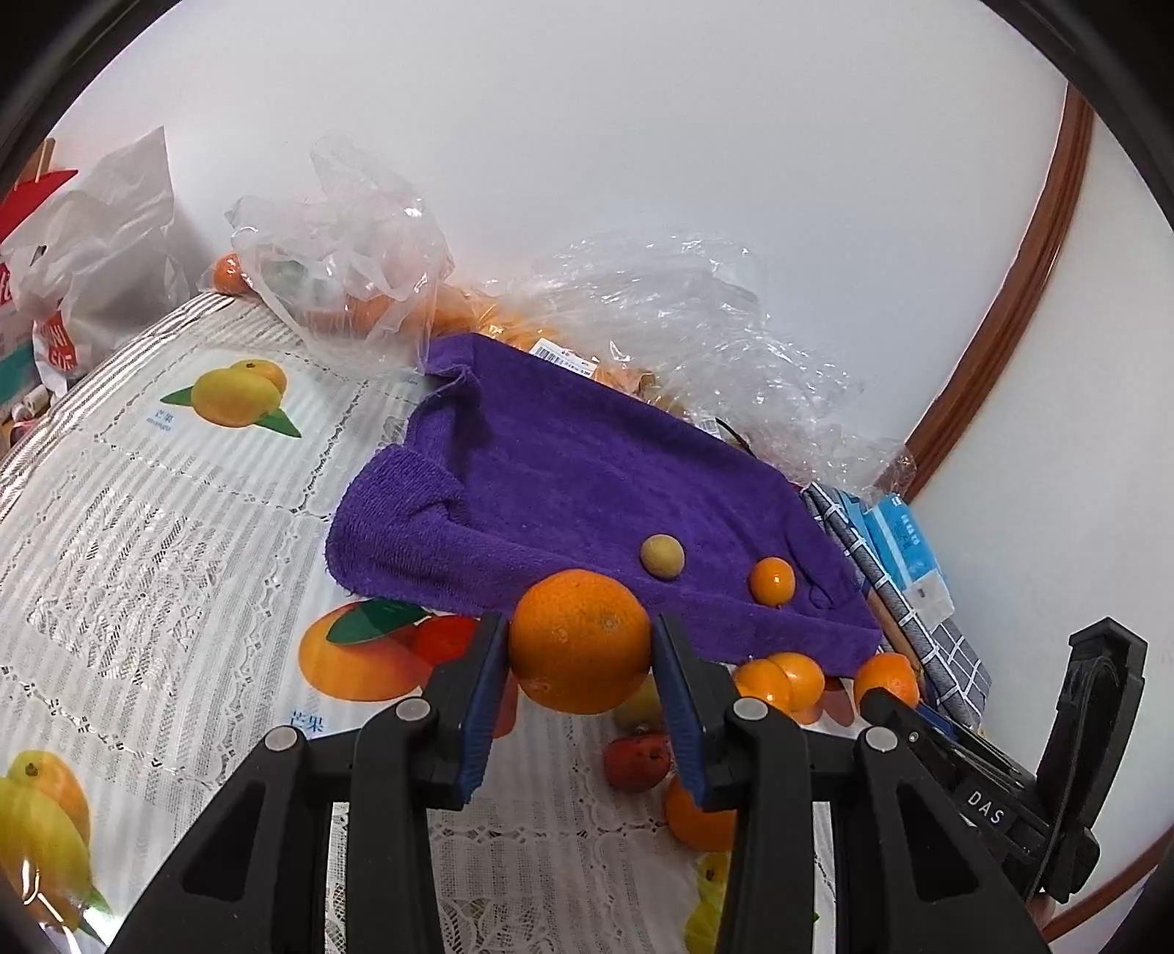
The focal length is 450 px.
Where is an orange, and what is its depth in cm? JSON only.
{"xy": [580, 639], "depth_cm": 10.6}
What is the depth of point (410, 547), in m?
0.148
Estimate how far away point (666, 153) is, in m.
0.347
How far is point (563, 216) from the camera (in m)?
0.381
